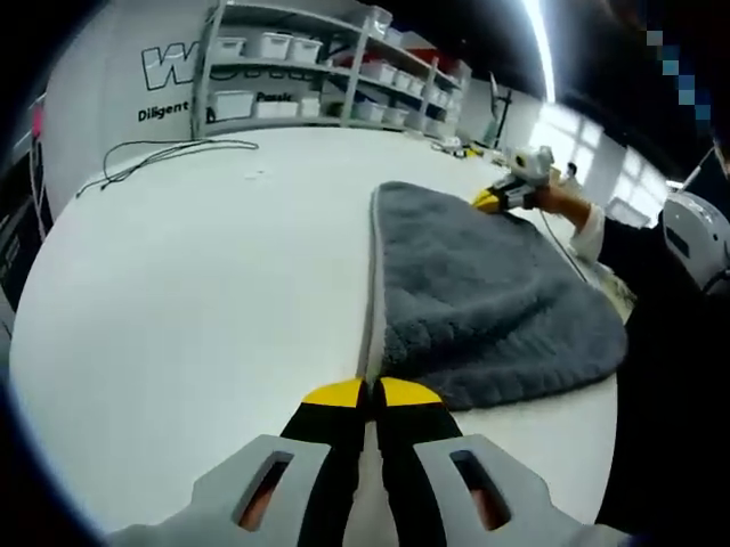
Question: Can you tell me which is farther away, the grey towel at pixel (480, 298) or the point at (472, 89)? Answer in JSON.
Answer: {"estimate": "point at (472, 89)"}

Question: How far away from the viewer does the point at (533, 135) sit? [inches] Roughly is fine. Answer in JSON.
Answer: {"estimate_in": 153}

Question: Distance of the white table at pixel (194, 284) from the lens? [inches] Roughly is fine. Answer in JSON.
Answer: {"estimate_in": 6}

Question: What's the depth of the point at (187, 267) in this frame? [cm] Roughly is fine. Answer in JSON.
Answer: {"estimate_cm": 16}

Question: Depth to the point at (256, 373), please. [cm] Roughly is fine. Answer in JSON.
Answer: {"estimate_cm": 12}

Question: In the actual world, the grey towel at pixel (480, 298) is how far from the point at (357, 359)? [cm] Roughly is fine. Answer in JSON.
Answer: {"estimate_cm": 11}

